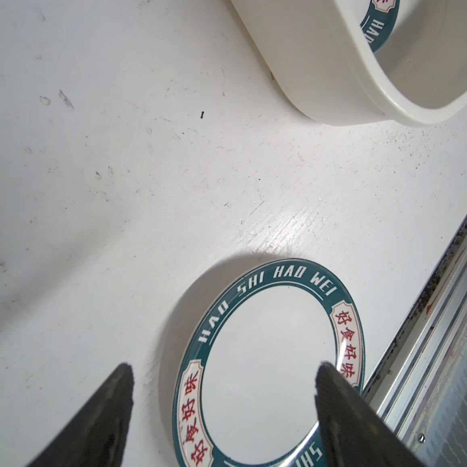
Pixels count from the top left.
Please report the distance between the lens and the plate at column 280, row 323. Approximately 0.225 m.
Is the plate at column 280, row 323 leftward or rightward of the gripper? Right.
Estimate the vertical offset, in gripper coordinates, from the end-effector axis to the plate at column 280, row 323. 0.085 m down.
